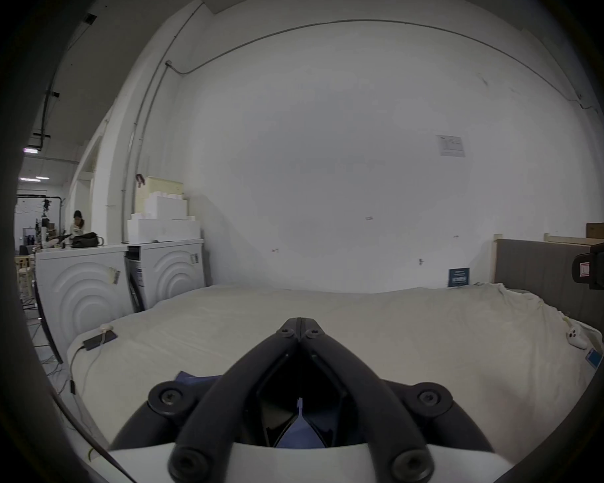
1. How far is the surface at (246,242) from me, looking through this camera? Roughly is fine.
1.4 metres
2. What's the distance from my viewpoint to the surface at (153,326)? Roughly is fine.
0.6 metres
3. What's the distance between the surface at (153,326) and the surface at (246,242)? Roughly is fine.
0.9 metres
4. Find which of the surface at (284,225) and the surface at (382,246) lies farther from the camera.
the surface at (284,225)
5. What's the length of the vector from the surface at (382,246) to the surface at (203,121)? Roughly is fine.
2.0 metres
